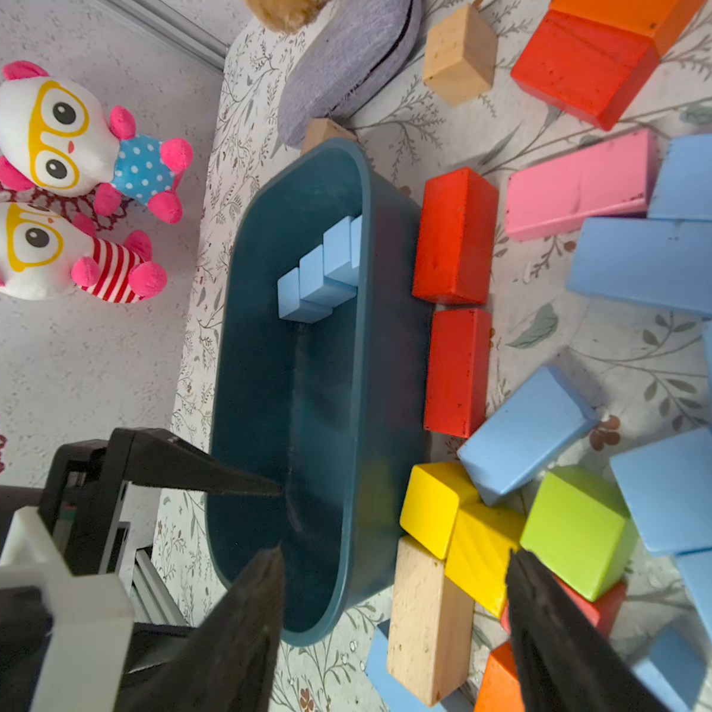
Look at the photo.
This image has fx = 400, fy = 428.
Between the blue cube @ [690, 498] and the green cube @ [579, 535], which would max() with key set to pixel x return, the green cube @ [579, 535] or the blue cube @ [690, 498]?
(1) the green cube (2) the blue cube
2
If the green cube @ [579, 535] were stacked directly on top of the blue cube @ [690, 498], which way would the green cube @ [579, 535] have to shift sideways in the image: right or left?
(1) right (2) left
1
